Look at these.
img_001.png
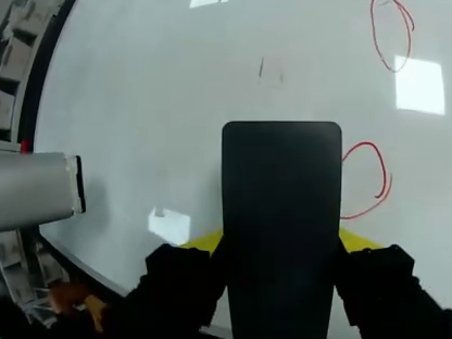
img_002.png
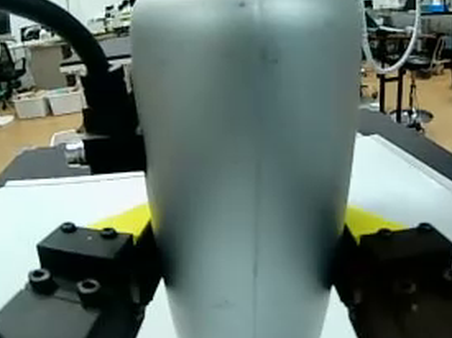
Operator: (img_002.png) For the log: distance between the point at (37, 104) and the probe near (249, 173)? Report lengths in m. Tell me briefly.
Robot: approx 3.872 m
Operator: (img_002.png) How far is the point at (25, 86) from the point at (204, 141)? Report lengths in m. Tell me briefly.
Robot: The distance is about 5.083 m.
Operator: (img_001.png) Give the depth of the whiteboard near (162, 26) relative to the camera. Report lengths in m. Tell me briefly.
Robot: The depth is 0.204 m.
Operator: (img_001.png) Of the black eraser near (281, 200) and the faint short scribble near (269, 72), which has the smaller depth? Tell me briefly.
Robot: The black eraser is closest.
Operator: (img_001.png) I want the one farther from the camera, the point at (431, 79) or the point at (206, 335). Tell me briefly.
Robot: The point at (206, 335), it's more distant.
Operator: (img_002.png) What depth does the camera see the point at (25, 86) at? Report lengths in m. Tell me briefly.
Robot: The camera is 4.188 m from the point at (25, 86).
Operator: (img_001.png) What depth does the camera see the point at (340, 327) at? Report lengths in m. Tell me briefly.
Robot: Around 0.140 m.
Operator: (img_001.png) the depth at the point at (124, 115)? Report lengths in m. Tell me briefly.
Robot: Around 0.216 m.
